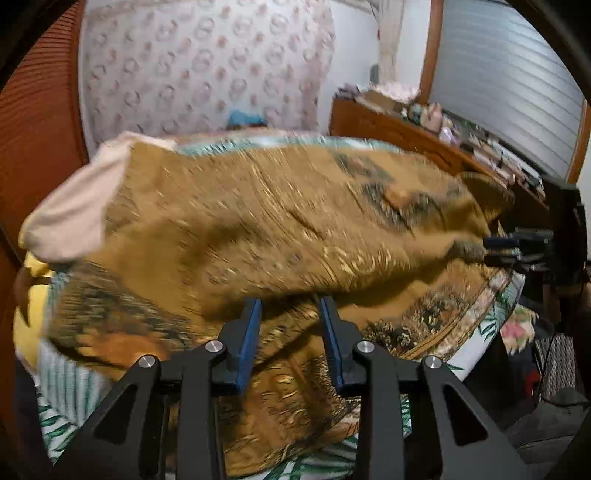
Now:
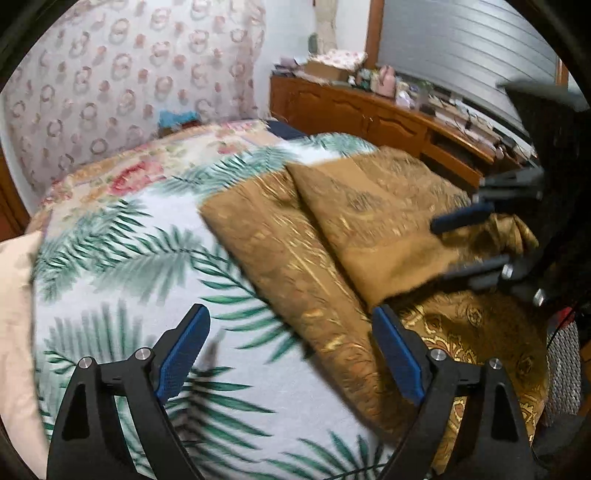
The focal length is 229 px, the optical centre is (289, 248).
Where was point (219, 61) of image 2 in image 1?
[291, 76]
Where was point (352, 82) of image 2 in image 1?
[404, 114]
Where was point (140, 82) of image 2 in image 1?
[217, 78]
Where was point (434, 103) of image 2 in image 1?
[473, 142]
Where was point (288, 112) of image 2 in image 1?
[344, 132]
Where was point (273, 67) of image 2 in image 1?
[337, 90]
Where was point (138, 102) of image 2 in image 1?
[213, 96]
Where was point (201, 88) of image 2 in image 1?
[271, 97]
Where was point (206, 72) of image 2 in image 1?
[278, 84]
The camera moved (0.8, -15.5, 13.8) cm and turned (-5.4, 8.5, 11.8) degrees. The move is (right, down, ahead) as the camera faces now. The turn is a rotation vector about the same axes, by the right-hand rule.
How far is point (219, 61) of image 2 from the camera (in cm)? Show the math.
Match in image 1: (291, 76)
Lens distortion: too large to triangulate
Depth by eye ≈ 130.7 cm
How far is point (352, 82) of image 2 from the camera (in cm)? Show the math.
Match in image 1: (404, 114)
Lens distortion: too large to triangulate
Depth by eye ≈ 131.6 cm
